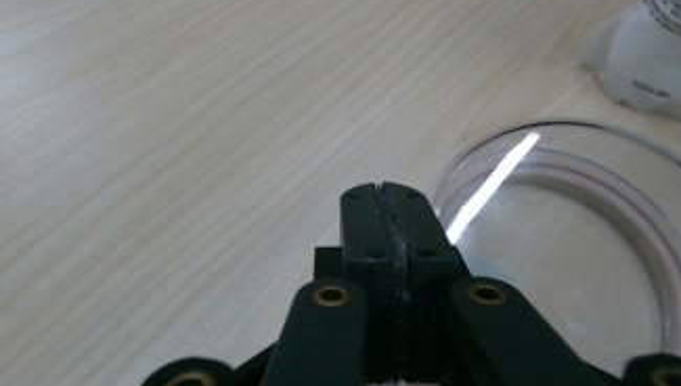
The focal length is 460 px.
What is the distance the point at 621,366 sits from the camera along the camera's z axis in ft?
0.646

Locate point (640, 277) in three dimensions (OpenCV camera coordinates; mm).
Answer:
(144, 41, 216)

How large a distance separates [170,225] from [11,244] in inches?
2.82

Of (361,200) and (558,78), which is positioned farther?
(558,78)

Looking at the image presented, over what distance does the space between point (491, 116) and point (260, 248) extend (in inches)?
5.78

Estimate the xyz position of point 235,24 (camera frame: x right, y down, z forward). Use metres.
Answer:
(-0.064, -0.104, 0.279)

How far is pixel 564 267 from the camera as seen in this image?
0.216 meters

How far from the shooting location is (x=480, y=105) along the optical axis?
0.850 ft

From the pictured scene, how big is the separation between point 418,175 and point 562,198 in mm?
76

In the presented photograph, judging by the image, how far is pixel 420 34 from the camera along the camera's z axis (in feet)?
0.928

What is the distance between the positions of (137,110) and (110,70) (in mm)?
34

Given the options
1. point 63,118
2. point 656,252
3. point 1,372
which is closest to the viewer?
point 1,372

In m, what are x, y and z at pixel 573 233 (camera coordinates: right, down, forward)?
(0.116, 0.020, 0.224)

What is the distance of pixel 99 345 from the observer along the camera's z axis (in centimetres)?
19.2

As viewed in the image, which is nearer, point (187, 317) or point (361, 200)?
point (361, 200)

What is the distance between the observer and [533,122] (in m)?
0.255

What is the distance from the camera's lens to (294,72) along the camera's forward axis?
0.264 m

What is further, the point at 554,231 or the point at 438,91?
the point at 438,91

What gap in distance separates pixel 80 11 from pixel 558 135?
29.3cm

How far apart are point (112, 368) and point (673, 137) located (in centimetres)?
31.1

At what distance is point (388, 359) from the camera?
0.275 feet

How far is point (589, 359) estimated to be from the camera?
198 mm

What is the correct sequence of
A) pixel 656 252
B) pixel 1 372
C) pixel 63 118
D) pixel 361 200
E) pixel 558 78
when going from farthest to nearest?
1. pixel 558 78
2. pixel 63 118
3. pixel 656 252
4. pixel 1 372
5. pixel 361 200
